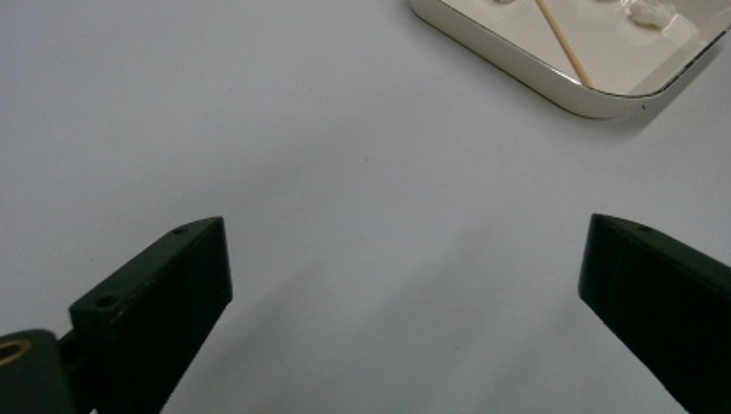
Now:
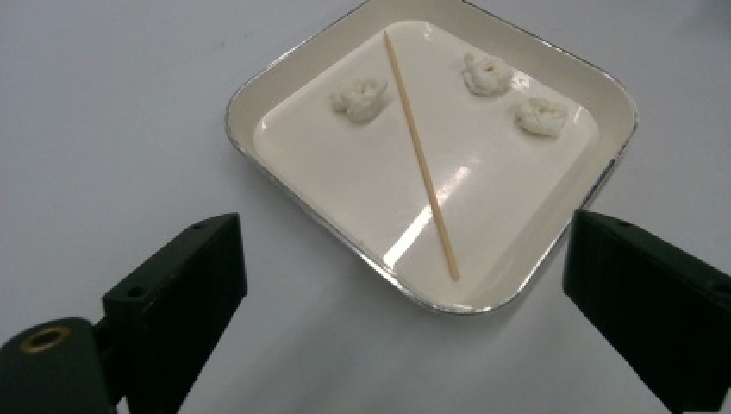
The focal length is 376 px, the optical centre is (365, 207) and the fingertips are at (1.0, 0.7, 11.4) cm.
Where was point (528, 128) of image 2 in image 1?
[639, 19]
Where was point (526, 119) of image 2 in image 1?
[641, 11]
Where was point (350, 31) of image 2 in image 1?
out of view
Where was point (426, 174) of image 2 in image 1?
[561, 37]
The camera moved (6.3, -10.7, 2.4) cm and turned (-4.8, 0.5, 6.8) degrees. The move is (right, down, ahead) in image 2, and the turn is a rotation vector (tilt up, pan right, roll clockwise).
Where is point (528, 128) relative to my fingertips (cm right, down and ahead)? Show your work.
In image 1: (639, 19)
Lens distortion: small
With the camera's turn undone = (639, 19) rotated by (4.8, -0.5, -6.8) degrees = (621, -54)
Parallax in y = -54 - 128 = -182 px
Pixels from centre = -54 - 207 = -261 px
Depth = (focal length * move down - pixels from centre * move ahead) / parallax = (376 * (-10.7) - (-261) * 2.4) / (-182) = (-4023.2 - (-626.4)) / (-182) = -3396.8 / (-182) = 18.7 cm
Right of the camera = (x - centre x) * depth / focal length = (528 - 365) * 18.7 / 376 = 8.1 cm
Down from the camera = (y - centre y) * depth / focal length = (128 - 207) * 18.7 / 376 = -3.9 cm
Offset = (right, down, depth) - fingertips = (8.1, -3.9, 18.7) - (1.0, 0.7, 11.4) = (7.1, -4.6, 7.3) cm
Between the fingers? no
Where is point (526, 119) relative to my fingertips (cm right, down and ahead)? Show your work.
In image 1: (641, 11)
Lens distortion: small
With the camera's turn undone = (641, 11) rotated by (4.8, -0.5, -6.8) degrees = (622, -63)
Parallax in y = -63 - 119 = -182 px
Pixels from centre = -63 - 207 = -270 px
Depth = (focal length * move down - pixels from centre * move ahead) / parallax = (376 * (-10.7) - (-270) * 2.4) / (-182) = (-4023.2 - (-648)) / (-182) = -3375.2 / (-182) = 18.5 cm
Right of the camera = (x - centre x) * depth / focal length = (526 - 365) * 18.5 / 376 = 7.9 cm
Down from the camera = (y - centre y) * depth / focal length = (119 - 207) * 18.5 / 376 = -4.3 cm
Offset = (right, down, depth) - fingertips = (7.9, -4.3, 18.5) - (1.0, 0.7, 11.4) = (6.9, -5.0, 7.1) cm
Between the fingers? no
